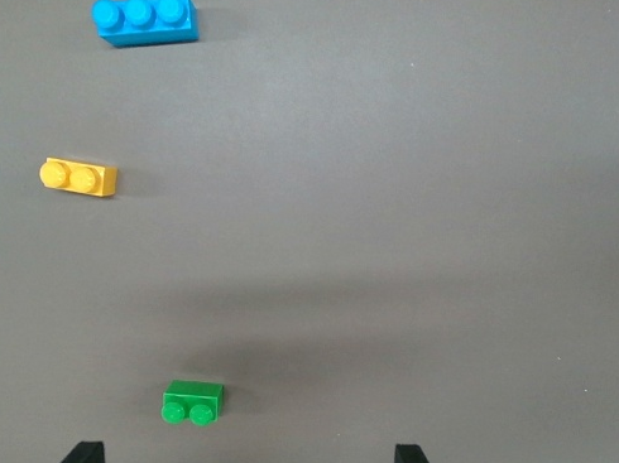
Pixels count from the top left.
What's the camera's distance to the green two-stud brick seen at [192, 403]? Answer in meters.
0.553
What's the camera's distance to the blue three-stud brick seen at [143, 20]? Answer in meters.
0.470
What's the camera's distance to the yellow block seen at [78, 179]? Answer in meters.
0.502
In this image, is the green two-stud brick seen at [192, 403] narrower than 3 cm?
nope
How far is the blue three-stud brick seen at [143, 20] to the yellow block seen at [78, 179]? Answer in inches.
6.7
